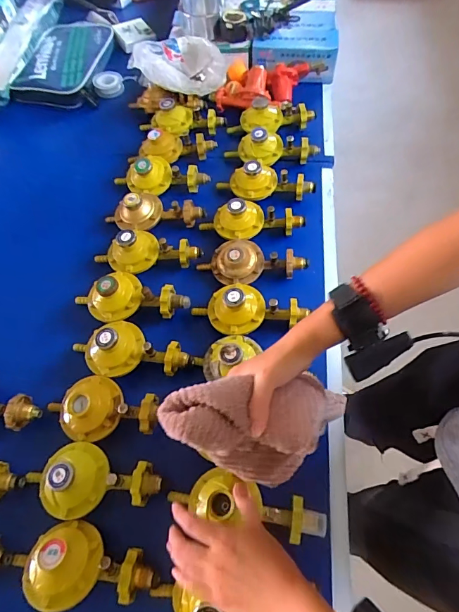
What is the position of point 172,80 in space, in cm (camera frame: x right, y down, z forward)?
(-10.4, -41.2, 71.6)

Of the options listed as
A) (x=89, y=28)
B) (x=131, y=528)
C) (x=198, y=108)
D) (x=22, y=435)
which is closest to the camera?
(x=131, y=528)

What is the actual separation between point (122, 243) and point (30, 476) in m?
0.34

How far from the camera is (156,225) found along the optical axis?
677 millimetres

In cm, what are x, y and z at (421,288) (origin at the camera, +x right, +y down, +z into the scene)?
(18.1, -1.7, 37.4)

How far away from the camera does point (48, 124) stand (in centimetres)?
86.4

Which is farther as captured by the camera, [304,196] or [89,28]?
[89,28]

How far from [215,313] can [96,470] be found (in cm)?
25.2

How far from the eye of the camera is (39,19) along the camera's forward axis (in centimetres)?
95.4

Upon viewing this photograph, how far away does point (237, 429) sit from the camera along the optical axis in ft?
1.22

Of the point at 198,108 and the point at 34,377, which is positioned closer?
the point at 34,377

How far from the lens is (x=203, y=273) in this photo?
64.9 centimetres

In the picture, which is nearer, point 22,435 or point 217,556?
point 217,556

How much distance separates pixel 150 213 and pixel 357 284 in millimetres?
406

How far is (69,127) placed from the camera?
86.4cm

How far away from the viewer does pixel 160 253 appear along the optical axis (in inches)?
25.33

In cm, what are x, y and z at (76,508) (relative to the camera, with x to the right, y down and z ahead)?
(-17.4, 23.0, 45.8)

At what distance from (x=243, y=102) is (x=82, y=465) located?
734mm

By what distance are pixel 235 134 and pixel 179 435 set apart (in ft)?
2.16

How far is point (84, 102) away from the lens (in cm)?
87.1

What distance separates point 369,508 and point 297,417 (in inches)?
9.27

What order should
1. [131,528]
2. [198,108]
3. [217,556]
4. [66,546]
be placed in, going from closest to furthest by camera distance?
[217,556] < [66,546] < [131,528] < [198,108]

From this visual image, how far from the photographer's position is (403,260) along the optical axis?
0.37 meters
